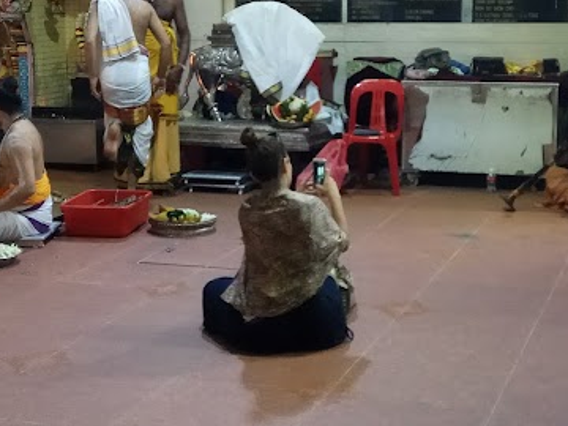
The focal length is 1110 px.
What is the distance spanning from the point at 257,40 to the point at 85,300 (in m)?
4.25

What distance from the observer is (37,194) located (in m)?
7.62

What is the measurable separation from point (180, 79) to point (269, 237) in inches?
184

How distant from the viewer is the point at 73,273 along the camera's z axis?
275 inches

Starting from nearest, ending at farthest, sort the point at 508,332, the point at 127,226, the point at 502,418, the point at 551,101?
the point at 502,418 → the point at 508,332 → the point at 127,226 → the point at 551,101

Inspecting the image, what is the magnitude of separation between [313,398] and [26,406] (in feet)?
4.06

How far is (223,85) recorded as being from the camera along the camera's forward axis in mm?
10212

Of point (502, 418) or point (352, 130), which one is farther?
point (352, 130)

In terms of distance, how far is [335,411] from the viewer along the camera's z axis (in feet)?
15.5

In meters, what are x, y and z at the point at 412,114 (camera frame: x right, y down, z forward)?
(1.15, -0.88, 9.87)

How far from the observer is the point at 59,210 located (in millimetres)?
8784

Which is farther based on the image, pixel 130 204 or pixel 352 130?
pixel 352 130

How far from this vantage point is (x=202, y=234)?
803cm

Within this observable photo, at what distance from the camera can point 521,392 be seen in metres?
4.92

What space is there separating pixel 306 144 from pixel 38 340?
418 centimetres

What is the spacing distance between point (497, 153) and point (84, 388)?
221 inches

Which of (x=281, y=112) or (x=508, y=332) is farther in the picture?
(x=281, y=112)

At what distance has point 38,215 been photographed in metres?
7.70

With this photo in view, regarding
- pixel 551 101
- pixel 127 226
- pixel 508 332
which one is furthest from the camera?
pixel 551 101

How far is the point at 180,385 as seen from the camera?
502cm

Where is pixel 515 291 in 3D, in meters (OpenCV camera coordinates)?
(1.36, 0.46, 6.56)

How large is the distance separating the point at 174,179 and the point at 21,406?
16.5 feet

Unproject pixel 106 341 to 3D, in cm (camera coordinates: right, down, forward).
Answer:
(-91, 66, 567)
